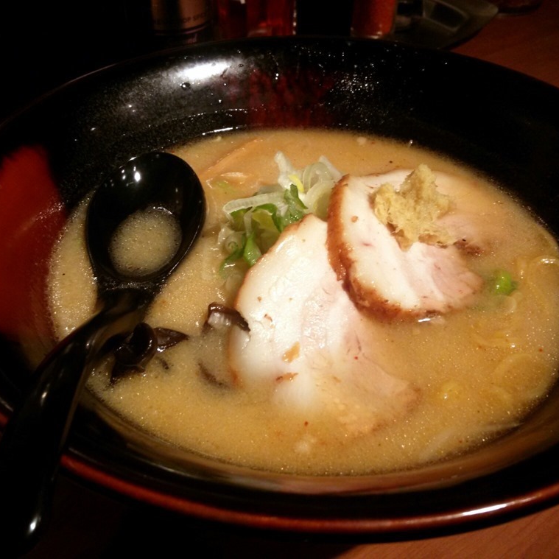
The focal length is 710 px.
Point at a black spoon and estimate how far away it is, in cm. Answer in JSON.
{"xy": [82, 351], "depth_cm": 21.1}
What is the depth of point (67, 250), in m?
0.307
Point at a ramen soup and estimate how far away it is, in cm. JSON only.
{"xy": [339, 307], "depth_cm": 28.0}
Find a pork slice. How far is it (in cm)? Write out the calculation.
Pixel: (311, 337)
Opposite edges: (263, 255), (367, 431)
Size in pixels = sqrt((367 - 263)**2 + (431 - 255)**2) = 204 px
True size ~ 7.7 cm
Depth = focal length * true size / size in pixels = 710 * 7.7 / 204 = 26.8 cm
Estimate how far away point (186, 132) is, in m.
0.364
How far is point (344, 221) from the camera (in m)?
0.292
